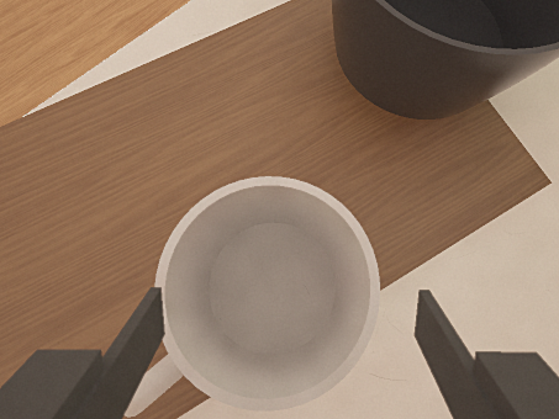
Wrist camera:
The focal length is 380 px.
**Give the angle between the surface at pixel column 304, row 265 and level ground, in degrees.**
0°.

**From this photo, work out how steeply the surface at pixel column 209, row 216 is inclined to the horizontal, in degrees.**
89°.

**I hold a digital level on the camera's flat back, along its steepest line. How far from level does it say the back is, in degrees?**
11°.

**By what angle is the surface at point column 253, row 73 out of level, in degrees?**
0°.

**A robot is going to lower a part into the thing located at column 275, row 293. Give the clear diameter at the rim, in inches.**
3.0 inches.

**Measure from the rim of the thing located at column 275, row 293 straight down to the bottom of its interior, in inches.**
3.1 inches.

